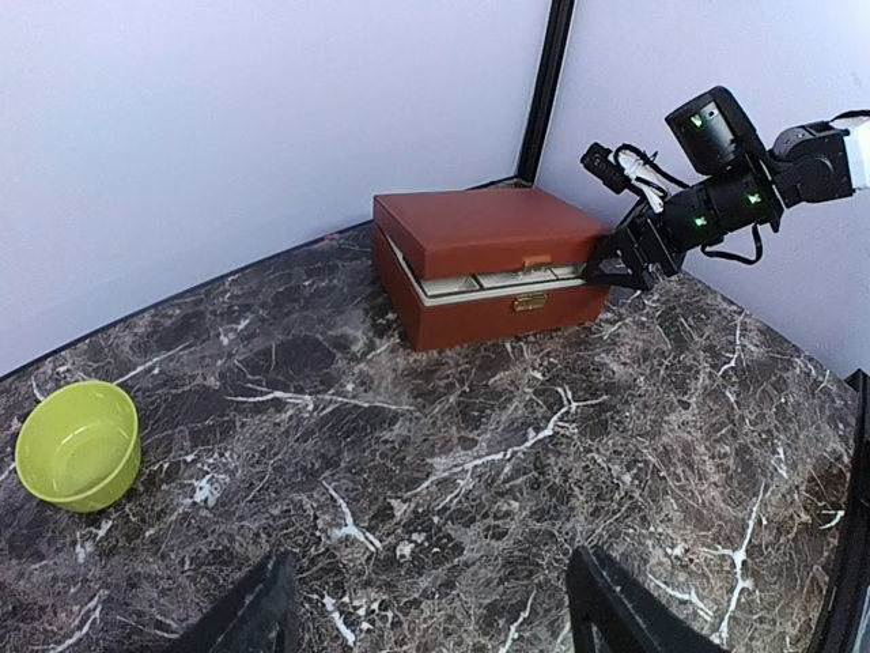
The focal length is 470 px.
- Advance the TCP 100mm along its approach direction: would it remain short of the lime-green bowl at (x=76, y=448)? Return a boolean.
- True
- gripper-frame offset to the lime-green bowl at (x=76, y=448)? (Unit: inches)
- 11.7in to the left, 5.2in down, 7.0in forward.
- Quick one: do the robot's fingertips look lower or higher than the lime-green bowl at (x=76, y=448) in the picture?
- Lower.
